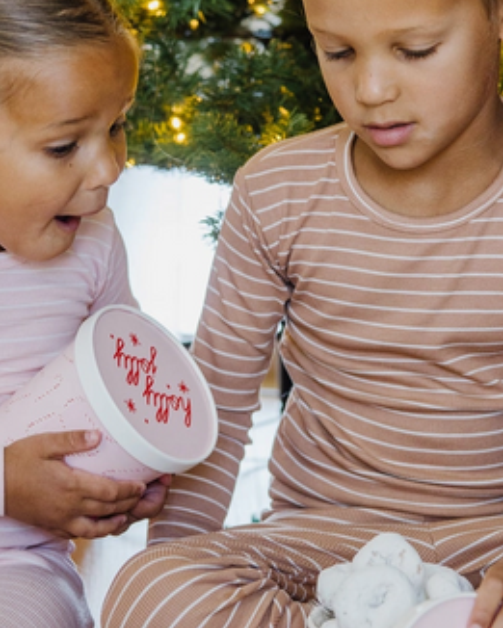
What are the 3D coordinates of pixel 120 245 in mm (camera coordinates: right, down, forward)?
(-113, -59, 1268)

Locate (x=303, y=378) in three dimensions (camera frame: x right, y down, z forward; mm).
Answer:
(44, 55, 1253)

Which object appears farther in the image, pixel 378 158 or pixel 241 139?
pixel 241 139

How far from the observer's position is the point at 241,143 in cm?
142

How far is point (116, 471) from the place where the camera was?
1.05m

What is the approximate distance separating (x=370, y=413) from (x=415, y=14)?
12.9 inches

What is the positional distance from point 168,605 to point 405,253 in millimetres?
341

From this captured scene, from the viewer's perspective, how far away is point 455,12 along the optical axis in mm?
1083

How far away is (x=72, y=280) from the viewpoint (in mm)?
1215

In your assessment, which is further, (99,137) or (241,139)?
(241,139)

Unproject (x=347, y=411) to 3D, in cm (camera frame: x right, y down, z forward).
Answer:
(8, 8, 122)

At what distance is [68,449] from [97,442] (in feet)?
0.07

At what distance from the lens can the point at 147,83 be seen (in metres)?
1.47

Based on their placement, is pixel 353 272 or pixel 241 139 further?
pixel 241 139

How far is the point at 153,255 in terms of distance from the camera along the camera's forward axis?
8.87 feet

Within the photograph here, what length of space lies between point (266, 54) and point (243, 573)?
1.97 ft

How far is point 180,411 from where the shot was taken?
1090 millimetres

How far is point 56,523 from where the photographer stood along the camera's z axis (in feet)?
3.49

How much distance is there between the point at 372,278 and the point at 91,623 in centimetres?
35

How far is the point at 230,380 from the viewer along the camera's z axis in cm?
122

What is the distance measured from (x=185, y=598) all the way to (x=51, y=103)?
1.22ft
